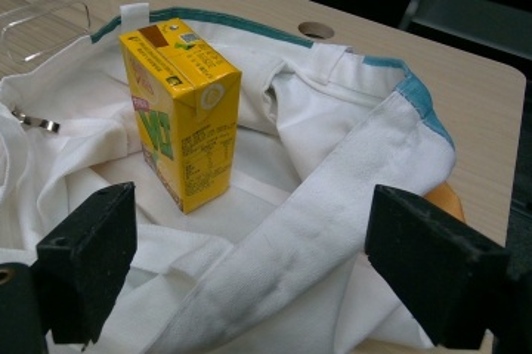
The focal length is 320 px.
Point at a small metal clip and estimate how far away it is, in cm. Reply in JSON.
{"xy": [34, 121], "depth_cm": 24.5}
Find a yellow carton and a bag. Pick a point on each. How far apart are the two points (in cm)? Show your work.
Yellow carton: at (183, 80), depth ≈ 15.4 cm
Bag: at (253, 280), depth ≈ 13.4 cm
Difference in the image plane ≈ 9.5 cm
Depth difference = 15.4 − 13.4 = 2.0 cm
Total distance = √(difference in the image plane² + depth difference²) = √(9.5² + 2.0²) = 9.7 cm
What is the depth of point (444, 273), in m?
0.068
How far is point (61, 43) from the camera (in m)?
0.370
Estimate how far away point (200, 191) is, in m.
0.220
